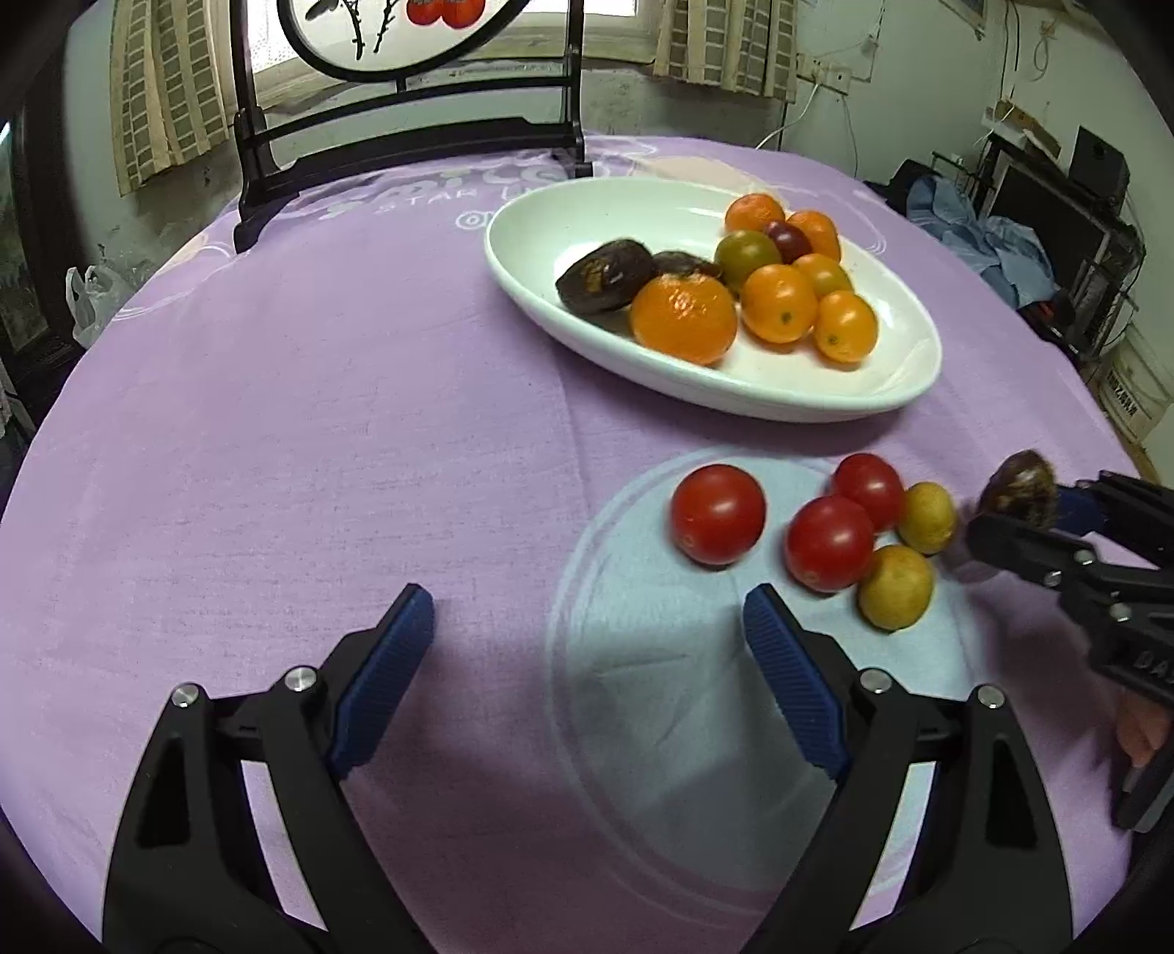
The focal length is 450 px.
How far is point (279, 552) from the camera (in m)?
0.12
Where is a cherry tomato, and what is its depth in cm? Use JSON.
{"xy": [866, 478], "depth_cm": 13.4}
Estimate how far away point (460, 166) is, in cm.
38.1
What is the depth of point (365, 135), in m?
0.73
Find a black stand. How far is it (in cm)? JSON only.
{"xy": [271, 187], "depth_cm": 32.2}
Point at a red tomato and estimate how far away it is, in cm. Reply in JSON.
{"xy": [719, 505], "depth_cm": 12.3}
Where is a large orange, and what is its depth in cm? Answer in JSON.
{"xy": [682, 316], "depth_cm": 16.1}
